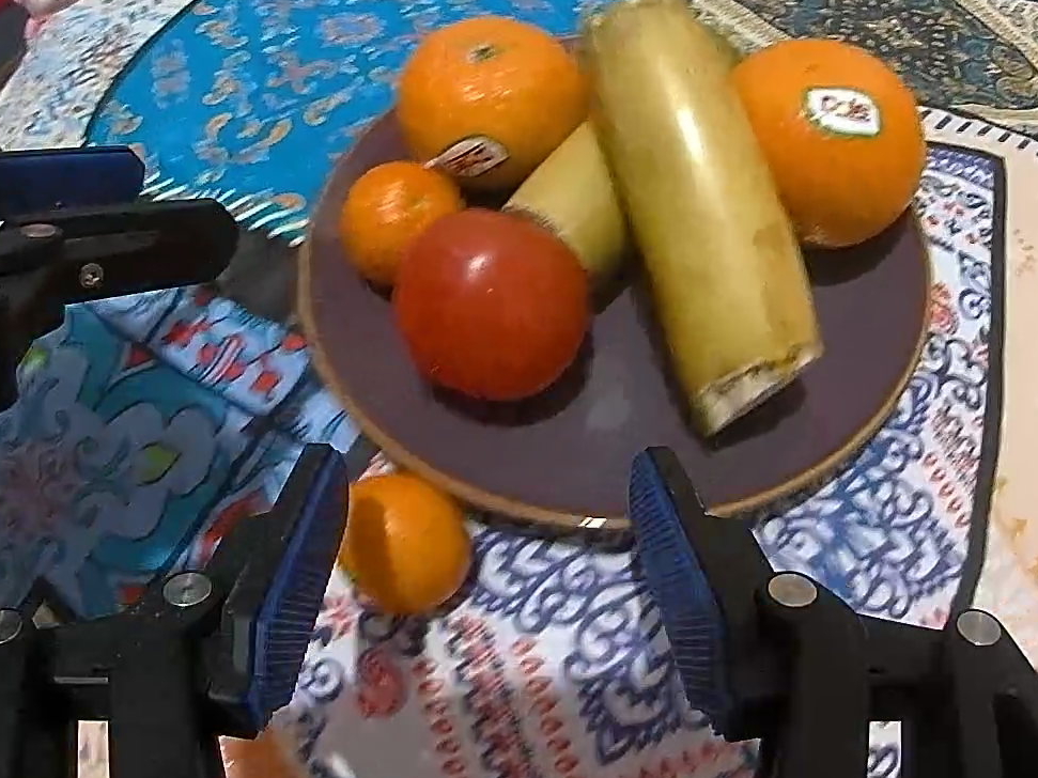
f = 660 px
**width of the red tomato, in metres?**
About 0.048 m.

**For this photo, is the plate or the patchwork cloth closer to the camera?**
I'd say the patchwork cloth.

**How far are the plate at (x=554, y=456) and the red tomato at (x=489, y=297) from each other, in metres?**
Best guess: 0.045 m.

